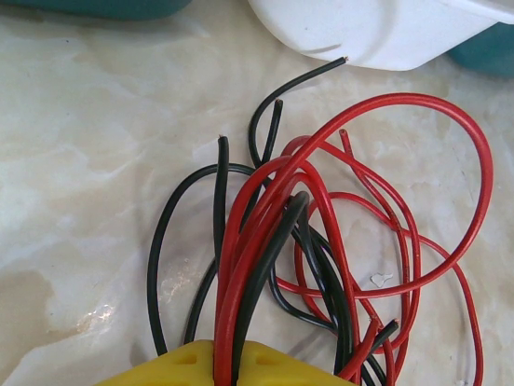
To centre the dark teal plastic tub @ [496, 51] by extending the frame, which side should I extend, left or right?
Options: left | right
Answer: right
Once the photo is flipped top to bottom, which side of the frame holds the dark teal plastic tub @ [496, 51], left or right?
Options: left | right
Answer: right
